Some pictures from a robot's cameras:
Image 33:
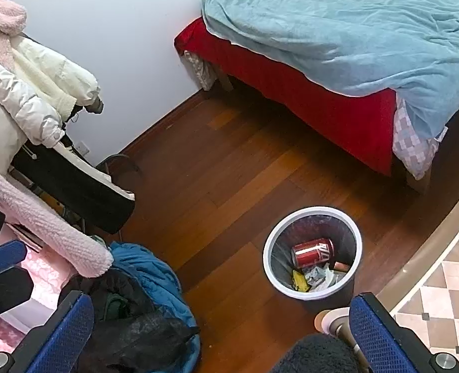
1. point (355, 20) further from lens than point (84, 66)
nope
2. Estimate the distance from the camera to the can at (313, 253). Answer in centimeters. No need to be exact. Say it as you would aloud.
eighty-one centimetres
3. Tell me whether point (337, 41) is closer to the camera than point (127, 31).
yep
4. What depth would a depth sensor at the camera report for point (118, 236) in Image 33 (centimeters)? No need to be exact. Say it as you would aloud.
one hundred forty-seven centimetres
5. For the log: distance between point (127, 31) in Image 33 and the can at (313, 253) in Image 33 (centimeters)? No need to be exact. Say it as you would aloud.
one hundred fifty-five centimetres
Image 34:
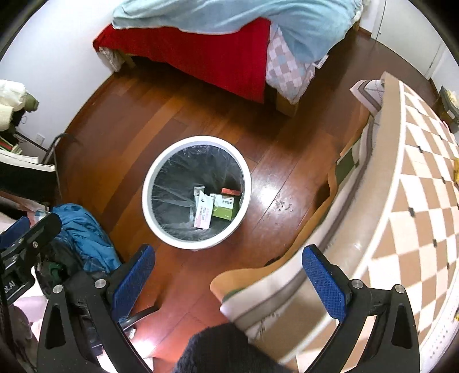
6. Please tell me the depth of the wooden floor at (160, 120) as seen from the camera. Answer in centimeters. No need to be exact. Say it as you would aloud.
seventy-nine centimetres
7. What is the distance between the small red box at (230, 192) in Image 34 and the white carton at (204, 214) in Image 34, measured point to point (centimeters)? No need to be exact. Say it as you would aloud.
ten centimetres
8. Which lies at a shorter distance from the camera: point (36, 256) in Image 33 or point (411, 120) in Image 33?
point (411, 120) in Image 33
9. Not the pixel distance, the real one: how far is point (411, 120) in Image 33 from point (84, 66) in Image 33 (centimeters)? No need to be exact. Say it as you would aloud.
one hundred sixty-three centimetres
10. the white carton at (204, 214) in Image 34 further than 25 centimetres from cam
yep
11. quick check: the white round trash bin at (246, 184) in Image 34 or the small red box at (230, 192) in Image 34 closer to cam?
the white round trash bin
